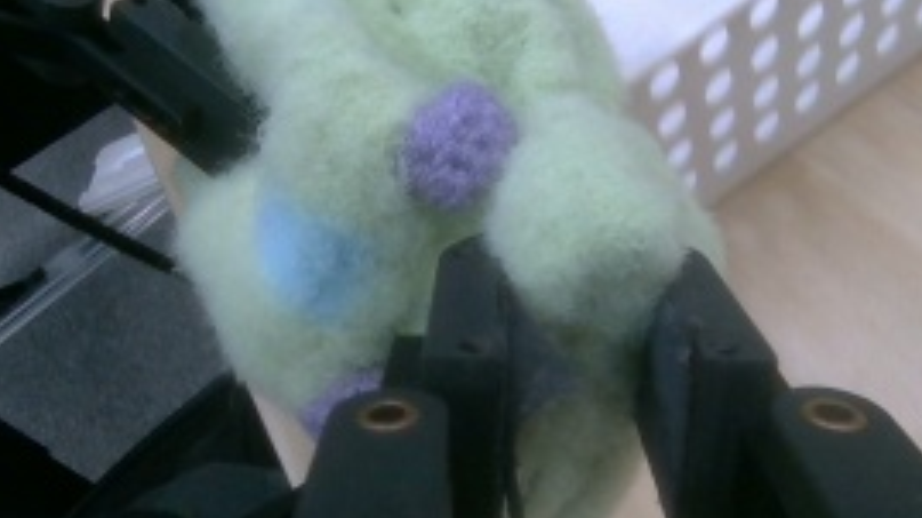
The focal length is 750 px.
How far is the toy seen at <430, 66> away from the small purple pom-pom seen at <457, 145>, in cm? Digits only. 1.6
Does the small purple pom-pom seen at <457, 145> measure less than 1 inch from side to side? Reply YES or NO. YES.
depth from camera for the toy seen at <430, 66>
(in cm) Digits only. 9.7
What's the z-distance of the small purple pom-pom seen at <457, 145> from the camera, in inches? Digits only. 3.4
